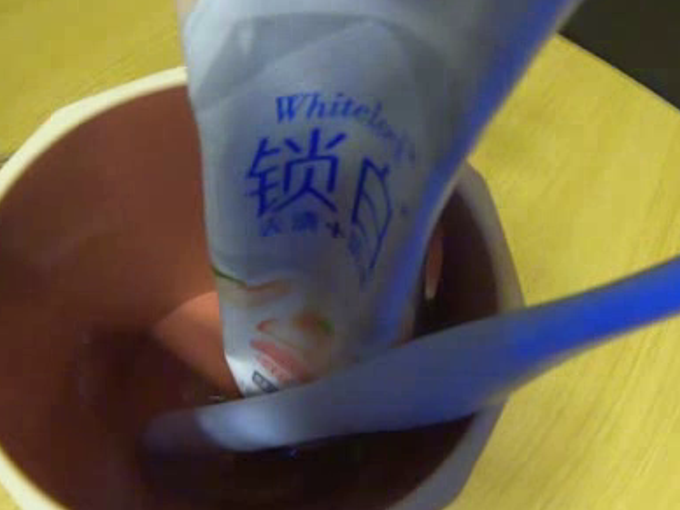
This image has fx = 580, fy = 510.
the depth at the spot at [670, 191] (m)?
0.244 m, roughly.
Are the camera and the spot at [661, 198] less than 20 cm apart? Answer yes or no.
no
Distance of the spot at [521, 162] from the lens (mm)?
Estimated at 241 mm.
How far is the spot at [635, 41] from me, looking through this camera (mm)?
The spot at [635, 41] sits about 251 mm away.
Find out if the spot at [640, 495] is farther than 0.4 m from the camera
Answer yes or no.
no
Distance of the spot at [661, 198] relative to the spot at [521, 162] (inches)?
~3.0 in
